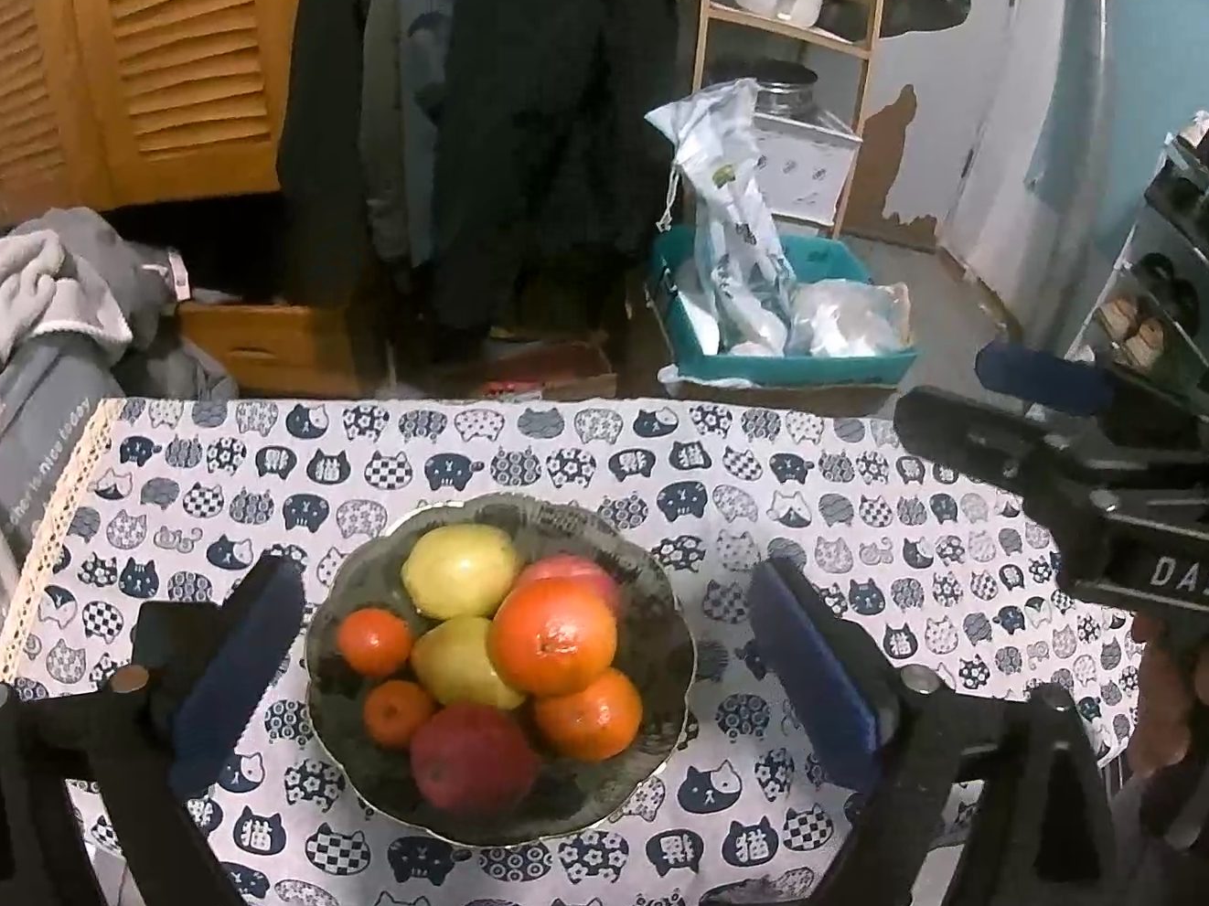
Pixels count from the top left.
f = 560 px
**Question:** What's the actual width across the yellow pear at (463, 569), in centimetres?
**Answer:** About 7.9 cm

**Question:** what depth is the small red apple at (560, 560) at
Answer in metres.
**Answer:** About 0.349 m

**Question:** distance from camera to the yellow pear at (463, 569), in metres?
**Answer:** About 0.347 m

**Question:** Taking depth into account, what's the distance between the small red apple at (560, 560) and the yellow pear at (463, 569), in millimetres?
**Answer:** About 62 mm

